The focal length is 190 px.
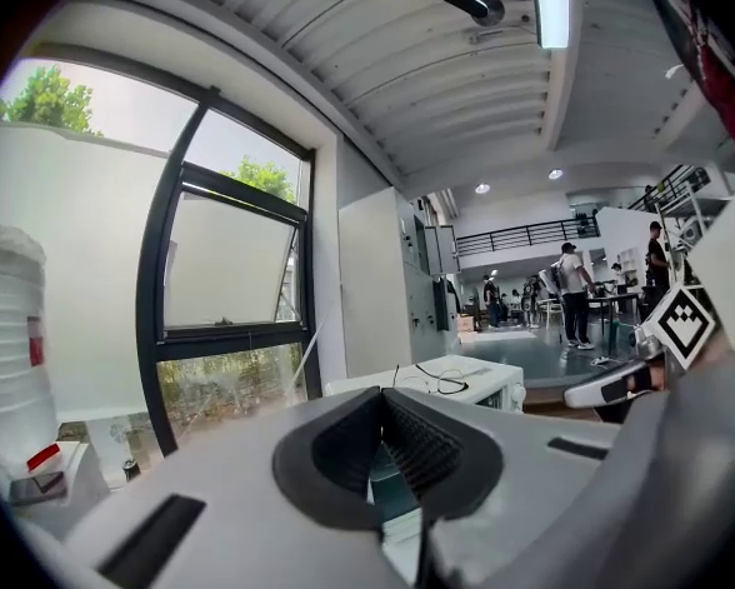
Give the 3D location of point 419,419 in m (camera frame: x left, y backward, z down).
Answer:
(-0.022, -0.071, 0.054)

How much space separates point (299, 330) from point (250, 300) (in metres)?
0.398

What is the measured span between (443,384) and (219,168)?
148.0 centimetres

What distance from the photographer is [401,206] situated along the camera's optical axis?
1032mm

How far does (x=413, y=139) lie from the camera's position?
1.626 m

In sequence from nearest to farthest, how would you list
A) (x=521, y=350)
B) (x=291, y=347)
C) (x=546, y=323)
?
(x=291, y=347), (x=521, y=350), (x=546, y=323)

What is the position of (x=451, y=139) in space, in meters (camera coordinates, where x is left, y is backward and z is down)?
(-0.890, -1.579, -1.683)

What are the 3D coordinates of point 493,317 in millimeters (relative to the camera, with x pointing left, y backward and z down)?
(-3666, -4847, 663)

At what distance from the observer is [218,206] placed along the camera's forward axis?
861 mm

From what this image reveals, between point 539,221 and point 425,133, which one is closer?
point 425,133

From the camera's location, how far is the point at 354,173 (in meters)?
1.451

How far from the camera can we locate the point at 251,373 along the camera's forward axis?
1.004 m

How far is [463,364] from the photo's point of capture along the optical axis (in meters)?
0.424

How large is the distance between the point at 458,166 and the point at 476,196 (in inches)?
198.06

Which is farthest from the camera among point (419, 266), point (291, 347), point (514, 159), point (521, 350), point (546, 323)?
point (546, 323)

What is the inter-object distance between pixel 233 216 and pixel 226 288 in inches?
16.89

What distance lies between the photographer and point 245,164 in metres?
0.986

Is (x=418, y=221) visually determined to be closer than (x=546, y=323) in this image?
Yes

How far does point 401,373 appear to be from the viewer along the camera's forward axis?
443mm

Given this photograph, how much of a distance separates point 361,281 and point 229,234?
844 millimetres

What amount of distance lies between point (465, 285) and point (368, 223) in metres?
6.143

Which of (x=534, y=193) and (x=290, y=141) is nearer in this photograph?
(x=290, y=141)

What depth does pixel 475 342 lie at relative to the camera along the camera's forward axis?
367.0 cm
